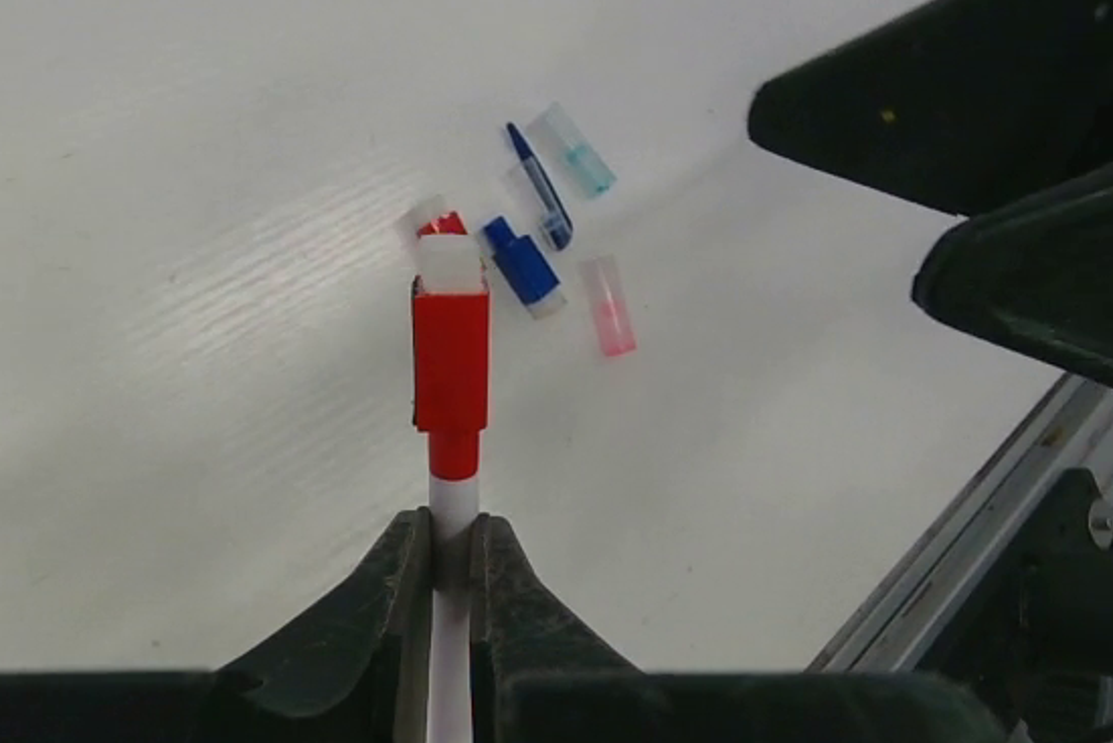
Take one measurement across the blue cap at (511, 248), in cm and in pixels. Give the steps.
True size ≈ 3.2 cm
Opposite edges: (494, 222), (543, 296)
Size in pixels = √((543 - 494)² + (296 - 222)²) = 89 px
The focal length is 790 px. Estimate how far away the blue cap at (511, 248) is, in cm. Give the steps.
Distance from the camera = focal length · true size / size in pixels = 790 · 3.2 / 89 = 28.4 cm
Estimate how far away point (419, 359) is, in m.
0.131
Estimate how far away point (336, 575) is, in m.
0.257
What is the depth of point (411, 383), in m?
0.273
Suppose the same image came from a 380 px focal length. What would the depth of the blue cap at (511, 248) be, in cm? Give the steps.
Distance from the camera = focal length · true size / size in pixels = 380 · 3.2 / 89 = 13.7 cm
